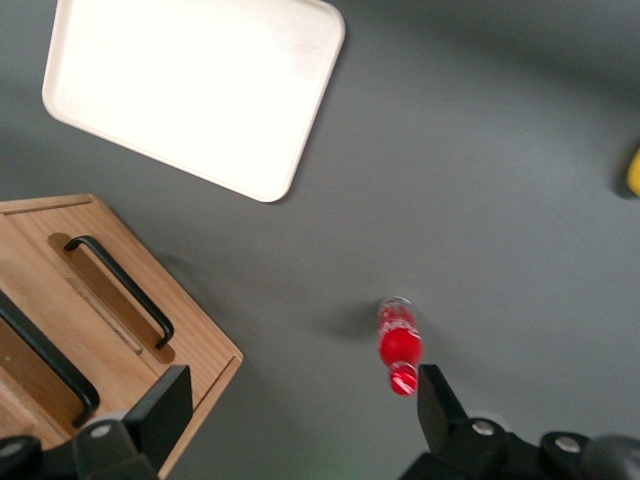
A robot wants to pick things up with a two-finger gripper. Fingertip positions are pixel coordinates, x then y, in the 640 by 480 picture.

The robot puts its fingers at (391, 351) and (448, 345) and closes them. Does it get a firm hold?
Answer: No

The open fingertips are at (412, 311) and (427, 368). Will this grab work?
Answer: No

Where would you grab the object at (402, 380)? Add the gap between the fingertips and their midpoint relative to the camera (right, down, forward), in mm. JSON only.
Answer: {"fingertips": [[367, 368], [428, 362]], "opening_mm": 66, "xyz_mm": [79, 134, 413]}

